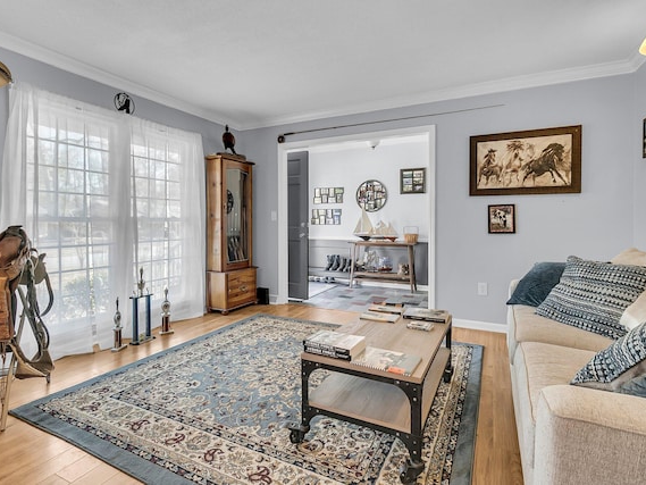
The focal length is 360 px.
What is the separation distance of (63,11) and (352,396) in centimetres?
298

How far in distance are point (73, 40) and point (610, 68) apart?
446cm

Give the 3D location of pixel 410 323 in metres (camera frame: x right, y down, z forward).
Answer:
(0.55, 0.51, 2.28)

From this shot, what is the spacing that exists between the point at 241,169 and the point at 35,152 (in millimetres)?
2272

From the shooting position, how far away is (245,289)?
461 centimetres

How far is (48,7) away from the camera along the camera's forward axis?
2.22 meters

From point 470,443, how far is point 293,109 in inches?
151

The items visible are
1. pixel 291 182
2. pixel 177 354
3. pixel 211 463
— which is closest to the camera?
pixel 211 463

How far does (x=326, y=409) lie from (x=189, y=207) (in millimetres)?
3099

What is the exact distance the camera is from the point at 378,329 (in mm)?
2179

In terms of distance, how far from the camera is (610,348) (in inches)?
46.1

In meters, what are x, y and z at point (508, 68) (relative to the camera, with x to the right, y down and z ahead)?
(1.68, -1.58, 3.29)

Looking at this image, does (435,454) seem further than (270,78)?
No

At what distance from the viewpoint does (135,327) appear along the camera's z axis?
125 inches

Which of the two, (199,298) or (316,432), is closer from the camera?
(316,432)

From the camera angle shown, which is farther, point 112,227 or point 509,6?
point 112,227

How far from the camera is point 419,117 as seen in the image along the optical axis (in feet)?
13.0

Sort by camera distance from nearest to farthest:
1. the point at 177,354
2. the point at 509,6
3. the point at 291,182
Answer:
the point at 509,6, the point at 177,354, the point at 291,182

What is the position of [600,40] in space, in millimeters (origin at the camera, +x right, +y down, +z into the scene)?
(2120, -1550, 2806)

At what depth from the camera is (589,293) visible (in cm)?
212

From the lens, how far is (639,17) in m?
2.49

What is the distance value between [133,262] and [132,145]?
1.17 m

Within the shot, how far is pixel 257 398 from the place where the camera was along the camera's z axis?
220 cm
